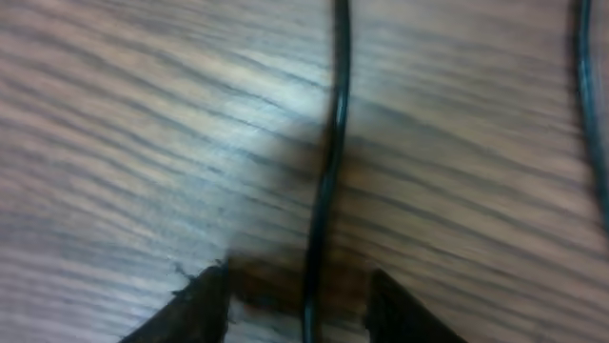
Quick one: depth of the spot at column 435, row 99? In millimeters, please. 100mm
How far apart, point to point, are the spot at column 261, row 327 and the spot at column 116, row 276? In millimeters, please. 52mm
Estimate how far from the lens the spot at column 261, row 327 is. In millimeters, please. 105mm
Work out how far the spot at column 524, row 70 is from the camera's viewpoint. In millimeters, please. 99mm
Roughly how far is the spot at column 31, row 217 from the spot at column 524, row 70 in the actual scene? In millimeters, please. 171mm
